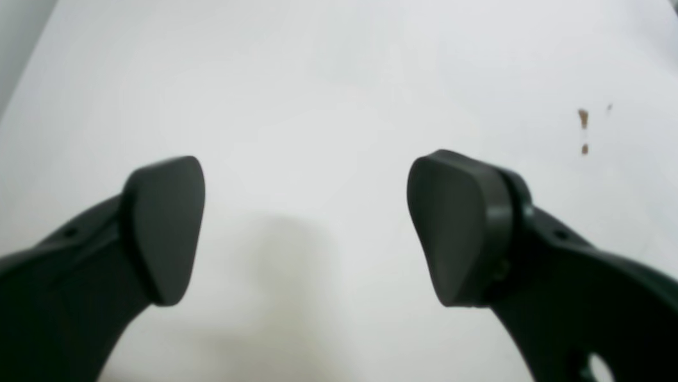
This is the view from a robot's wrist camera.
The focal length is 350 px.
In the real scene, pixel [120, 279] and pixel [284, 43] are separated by 21.4 cm, point to point.
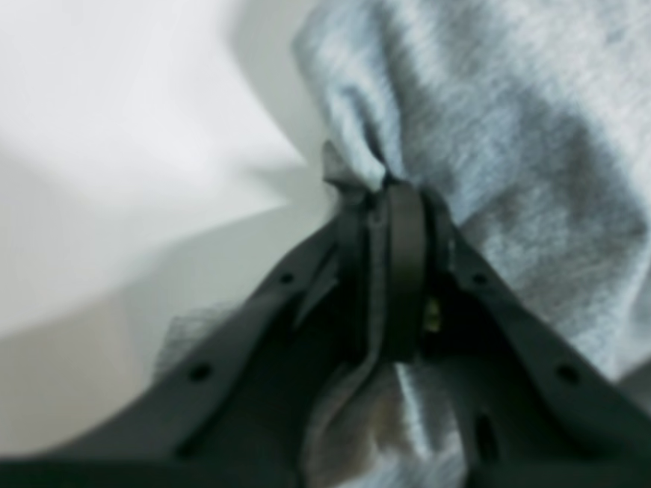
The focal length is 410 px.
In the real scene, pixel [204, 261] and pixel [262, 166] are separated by 3.1 cm, point to point.
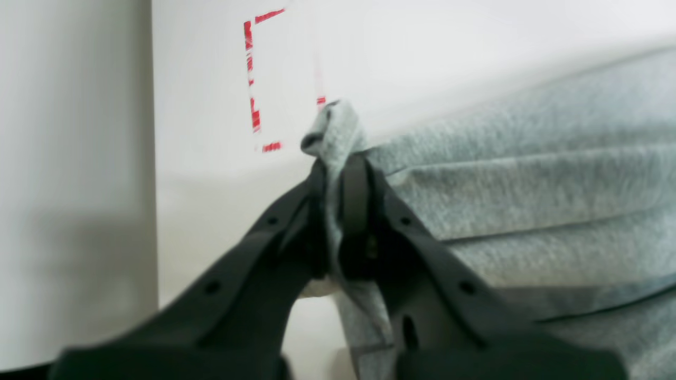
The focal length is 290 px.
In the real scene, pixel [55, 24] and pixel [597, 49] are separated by 65.2 cm, point to point.
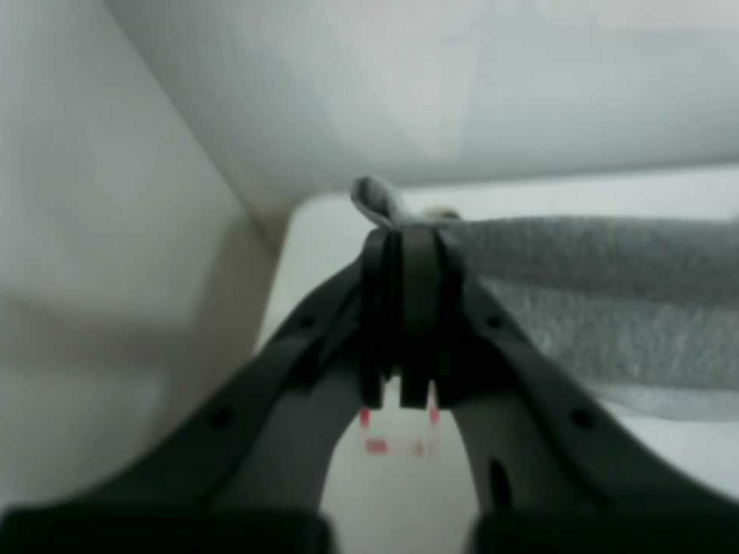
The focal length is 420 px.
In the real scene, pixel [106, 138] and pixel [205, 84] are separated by 15.2 cm, point to point.
